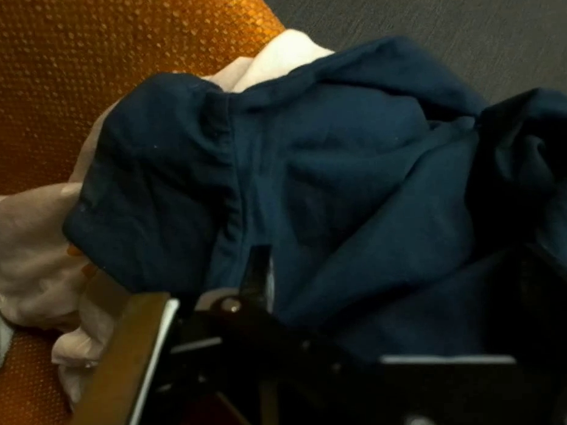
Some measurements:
Is point [47, 224] at less than 0.6 m from the camera? yes
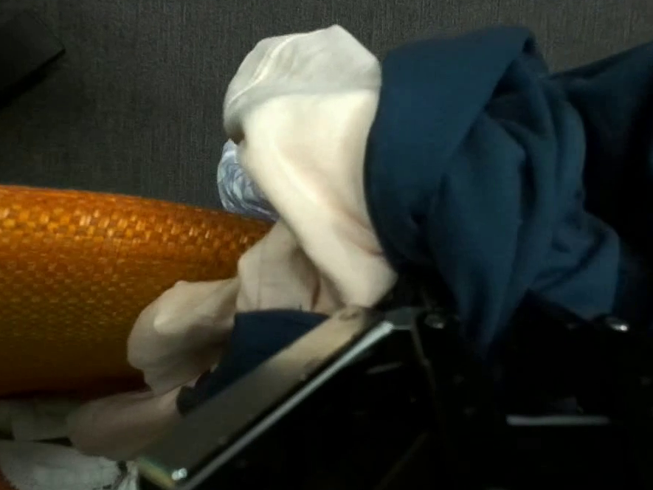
Is point [133, 212] at less than 0.1 m from the camera? no
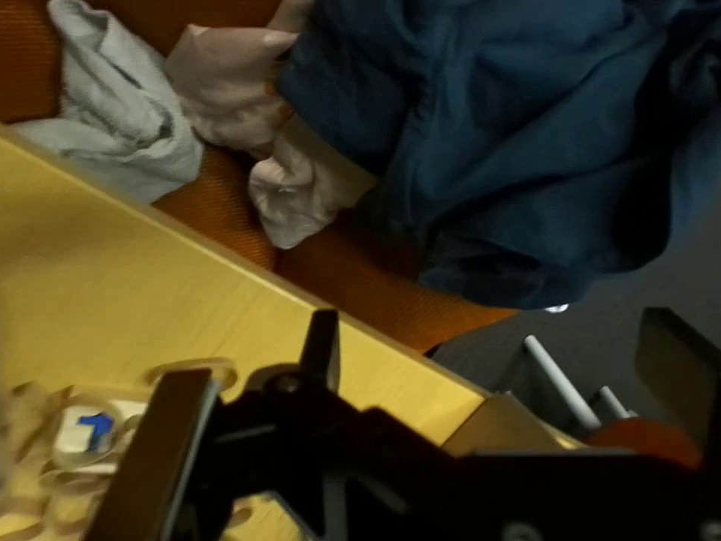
Is point [574, 231] at less than 0.7 m from the camera? yes
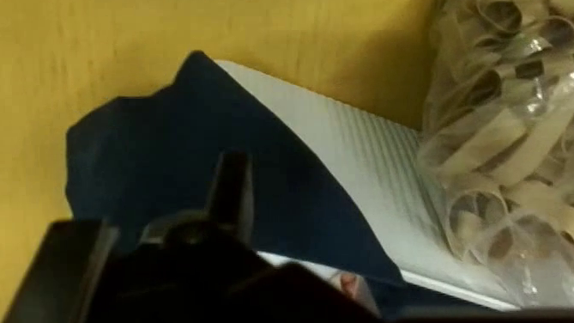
Is point [18, 222] at less than 0.8 m from the camera? yes
